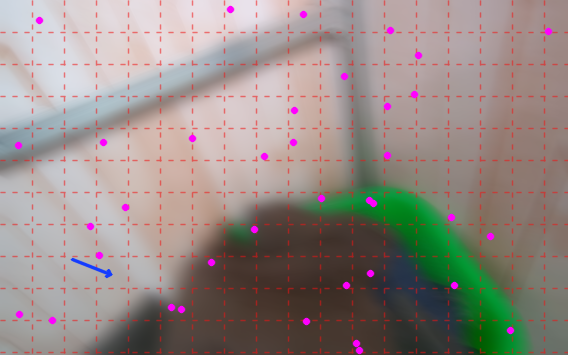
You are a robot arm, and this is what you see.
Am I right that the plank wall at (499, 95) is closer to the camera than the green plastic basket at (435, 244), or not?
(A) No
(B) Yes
B

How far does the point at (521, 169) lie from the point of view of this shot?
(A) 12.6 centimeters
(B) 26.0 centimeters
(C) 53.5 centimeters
B

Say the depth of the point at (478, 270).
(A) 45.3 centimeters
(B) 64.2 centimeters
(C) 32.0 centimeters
C

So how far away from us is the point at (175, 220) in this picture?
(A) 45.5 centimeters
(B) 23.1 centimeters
A

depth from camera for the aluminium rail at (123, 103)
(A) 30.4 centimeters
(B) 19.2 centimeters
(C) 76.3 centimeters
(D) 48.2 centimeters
A

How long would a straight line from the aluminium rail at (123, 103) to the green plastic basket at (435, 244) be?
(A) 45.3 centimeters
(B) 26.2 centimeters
A

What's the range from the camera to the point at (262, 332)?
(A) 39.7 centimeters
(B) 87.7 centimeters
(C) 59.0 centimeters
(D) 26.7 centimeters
D

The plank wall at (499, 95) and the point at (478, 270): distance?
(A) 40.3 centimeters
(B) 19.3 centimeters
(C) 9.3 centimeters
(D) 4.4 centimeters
B

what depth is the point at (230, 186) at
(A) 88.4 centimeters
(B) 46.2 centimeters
B

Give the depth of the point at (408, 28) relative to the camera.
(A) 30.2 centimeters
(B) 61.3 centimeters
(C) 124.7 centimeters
A

